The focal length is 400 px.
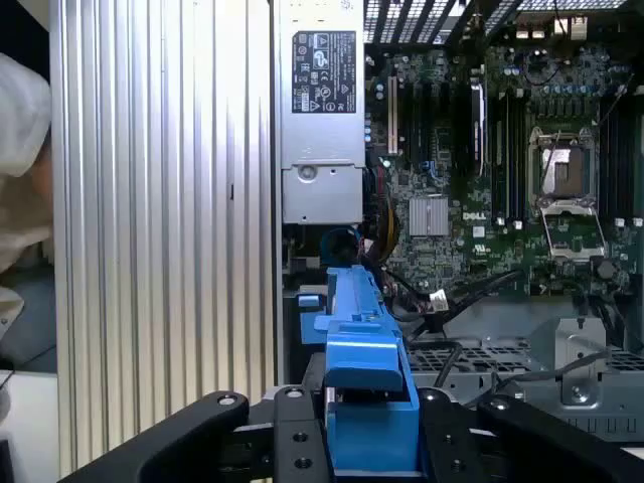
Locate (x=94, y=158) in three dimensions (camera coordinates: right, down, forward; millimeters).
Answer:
(-277, -106, 478)

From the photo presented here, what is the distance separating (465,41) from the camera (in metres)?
0.427

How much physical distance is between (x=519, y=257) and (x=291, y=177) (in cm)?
29.7

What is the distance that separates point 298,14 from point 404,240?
0.255m

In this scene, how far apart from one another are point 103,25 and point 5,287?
52.7 cm

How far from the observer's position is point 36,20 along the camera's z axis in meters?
0.487

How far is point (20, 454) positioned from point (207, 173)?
0.538 m

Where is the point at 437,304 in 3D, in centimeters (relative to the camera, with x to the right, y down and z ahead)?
(9.7, 5.0, 33.6)

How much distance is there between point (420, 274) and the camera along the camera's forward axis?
17.99 inches

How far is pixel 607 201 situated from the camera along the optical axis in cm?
44.7

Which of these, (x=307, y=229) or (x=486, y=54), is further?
(x=486, y=54)

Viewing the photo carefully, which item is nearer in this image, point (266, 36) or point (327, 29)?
point (327, 29)

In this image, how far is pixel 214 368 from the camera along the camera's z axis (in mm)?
484

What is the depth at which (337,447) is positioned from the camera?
0.102 meters

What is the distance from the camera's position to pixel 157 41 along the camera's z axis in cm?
47.2

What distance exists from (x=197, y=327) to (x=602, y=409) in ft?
1.438

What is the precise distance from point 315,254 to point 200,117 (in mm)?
233

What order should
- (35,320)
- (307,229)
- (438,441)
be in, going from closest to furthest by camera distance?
1. (438,441)
2. (307,229)
3. (35,320)

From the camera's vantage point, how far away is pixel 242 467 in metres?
0.103

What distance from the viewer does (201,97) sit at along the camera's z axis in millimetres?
475

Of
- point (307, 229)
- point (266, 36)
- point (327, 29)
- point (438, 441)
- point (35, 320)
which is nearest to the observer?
point (438, 441)

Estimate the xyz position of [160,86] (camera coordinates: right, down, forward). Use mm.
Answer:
(-195, -192, 474)
